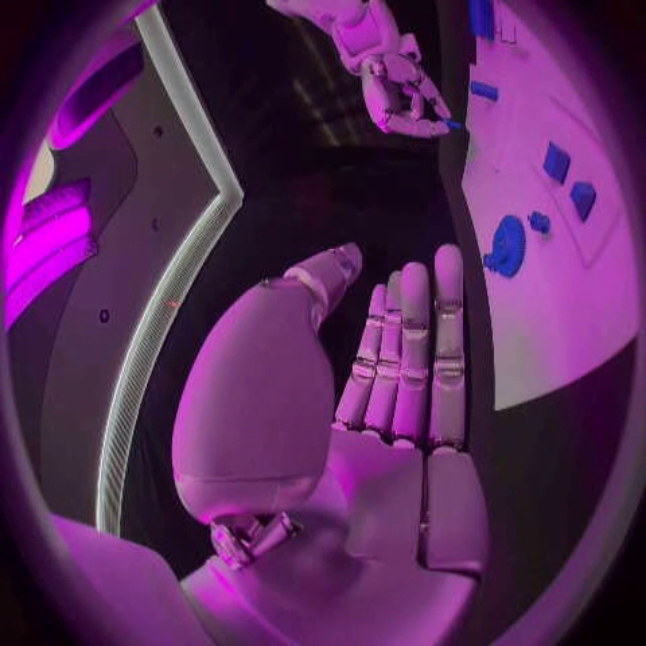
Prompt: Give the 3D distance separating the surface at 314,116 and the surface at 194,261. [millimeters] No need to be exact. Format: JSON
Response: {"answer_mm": 1040}

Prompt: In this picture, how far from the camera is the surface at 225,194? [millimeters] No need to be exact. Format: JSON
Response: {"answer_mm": 1110}

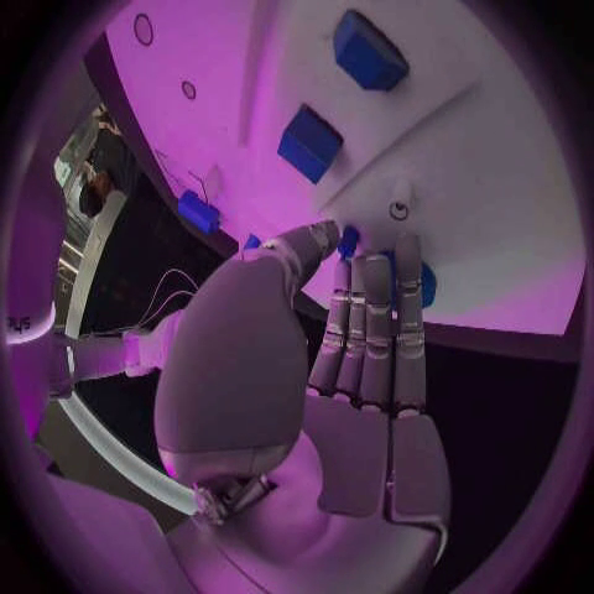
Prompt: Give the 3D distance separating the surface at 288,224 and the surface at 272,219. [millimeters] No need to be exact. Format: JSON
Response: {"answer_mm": 20}

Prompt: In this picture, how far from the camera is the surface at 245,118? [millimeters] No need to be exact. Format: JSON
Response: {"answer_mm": 71}

